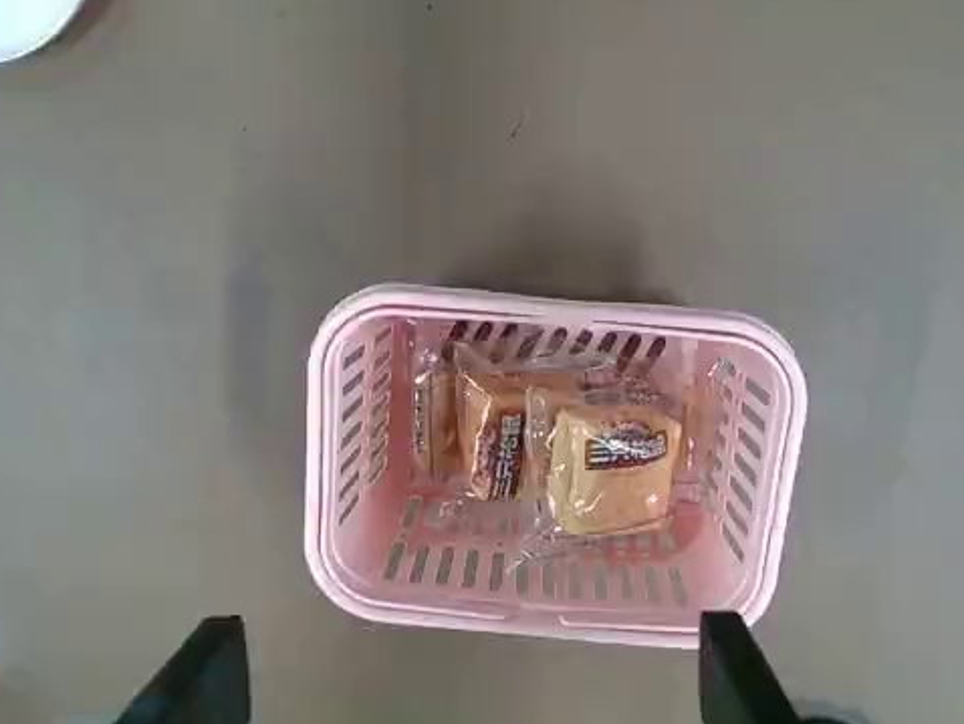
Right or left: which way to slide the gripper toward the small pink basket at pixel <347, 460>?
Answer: left
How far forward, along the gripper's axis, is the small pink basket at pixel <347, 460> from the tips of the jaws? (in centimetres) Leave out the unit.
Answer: 31.5
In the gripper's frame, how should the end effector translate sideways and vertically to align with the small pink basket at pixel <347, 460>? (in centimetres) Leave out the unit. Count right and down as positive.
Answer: -9.9, 5.3
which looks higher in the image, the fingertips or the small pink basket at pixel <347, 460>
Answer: the small pink basket at pixel <347, 460>
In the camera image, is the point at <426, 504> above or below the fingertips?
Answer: above
